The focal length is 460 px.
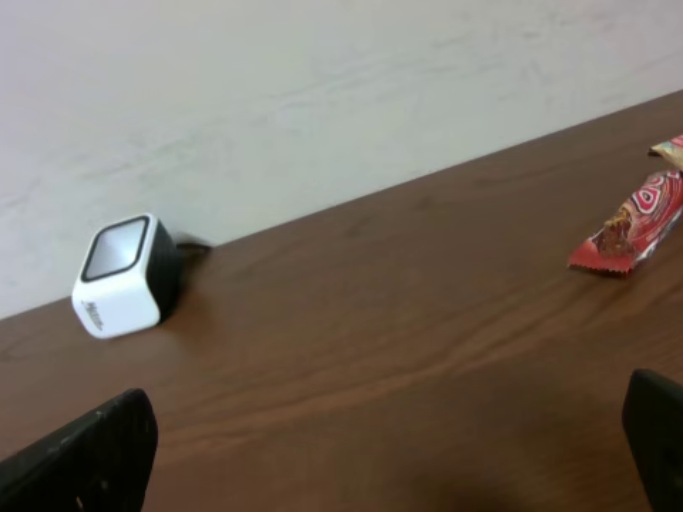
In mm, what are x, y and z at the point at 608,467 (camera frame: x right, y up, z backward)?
(138, -109, -227)

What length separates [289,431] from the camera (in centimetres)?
32.4

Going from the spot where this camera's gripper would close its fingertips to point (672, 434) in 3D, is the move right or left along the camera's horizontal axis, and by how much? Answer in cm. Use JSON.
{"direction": "right", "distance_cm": 4.8}

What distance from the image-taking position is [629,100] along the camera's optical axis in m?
0.58

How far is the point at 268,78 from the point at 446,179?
0.809ft

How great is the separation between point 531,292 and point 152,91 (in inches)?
18.24

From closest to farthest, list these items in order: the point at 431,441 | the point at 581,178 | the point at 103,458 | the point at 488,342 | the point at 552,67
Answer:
the point at 103,458
the point at 431,441
the point at 488,342
the point at 581,178
the point at 552,67

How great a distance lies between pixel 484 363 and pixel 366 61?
1.250ft

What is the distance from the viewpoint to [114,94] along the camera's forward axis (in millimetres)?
542

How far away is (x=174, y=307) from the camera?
0.54 meters

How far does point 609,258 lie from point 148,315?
43.8 centimetres

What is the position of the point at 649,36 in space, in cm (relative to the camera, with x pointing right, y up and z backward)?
(38.3, 27.4, -53.9)

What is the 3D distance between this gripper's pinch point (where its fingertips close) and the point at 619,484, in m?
0.20

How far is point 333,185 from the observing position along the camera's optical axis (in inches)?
23.85

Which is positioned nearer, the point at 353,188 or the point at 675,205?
the point at 675,205

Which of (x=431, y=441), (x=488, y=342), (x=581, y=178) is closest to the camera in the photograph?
(x=431, y=441)

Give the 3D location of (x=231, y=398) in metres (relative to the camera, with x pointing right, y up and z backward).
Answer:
(-0.086, -0.113, -0.372)

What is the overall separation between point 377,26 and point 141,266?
0.37 metres

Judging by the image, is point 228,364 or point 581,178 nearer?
point 228,364

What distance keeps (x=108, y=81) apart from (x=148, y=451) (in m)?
0.55

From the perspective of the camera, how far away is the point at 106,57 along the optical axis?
52.3 cm

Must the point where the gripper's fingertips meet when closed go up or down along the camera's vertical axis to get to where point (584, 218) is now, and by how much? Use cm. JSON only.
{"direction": "up", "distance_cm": 7.0}

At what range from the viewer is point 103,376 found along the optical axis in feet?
1.52

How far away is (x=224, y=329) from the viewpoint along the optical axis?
46.2cm

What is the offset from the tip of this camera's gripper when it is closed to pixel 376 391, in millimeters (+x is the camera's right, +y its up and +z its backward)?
(18, -62, -232)

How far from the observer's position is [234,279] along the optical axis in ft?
1.78

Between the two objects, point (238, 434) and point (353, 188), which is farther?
point (353, 188)
